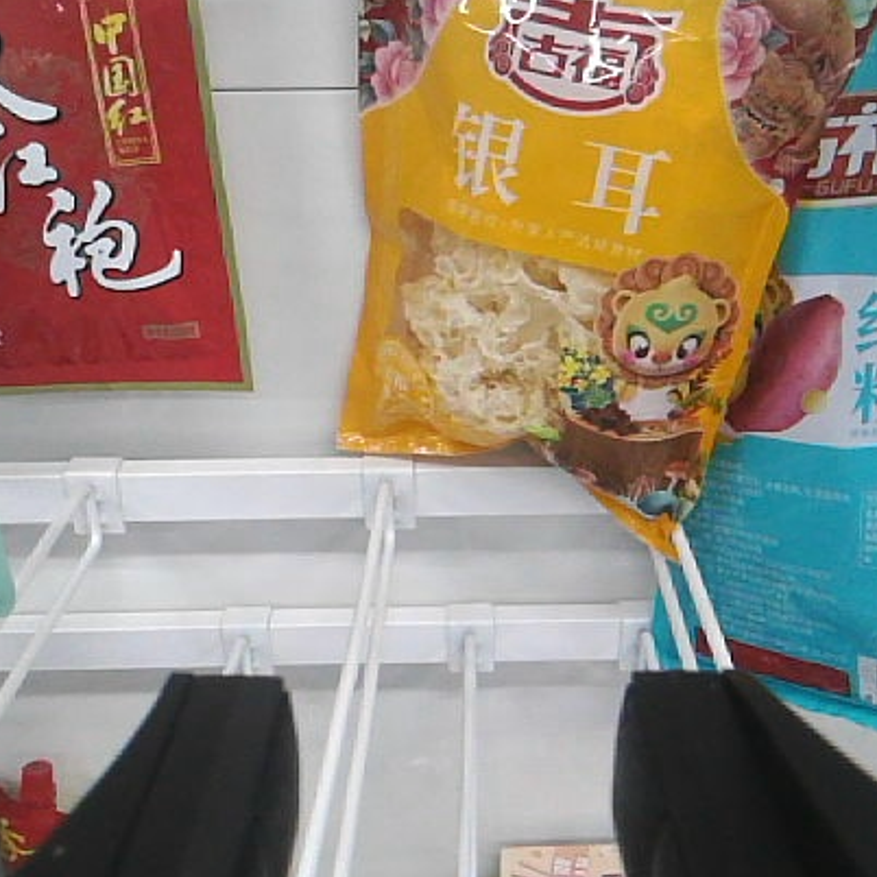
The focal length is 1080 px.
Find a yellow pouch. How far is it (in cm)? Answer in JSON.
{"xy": [577, 227], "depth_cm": 42.0}
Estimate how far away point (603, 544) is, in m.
0.587
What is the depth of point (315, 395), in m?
0.544
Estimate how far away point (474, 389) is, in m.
0.474
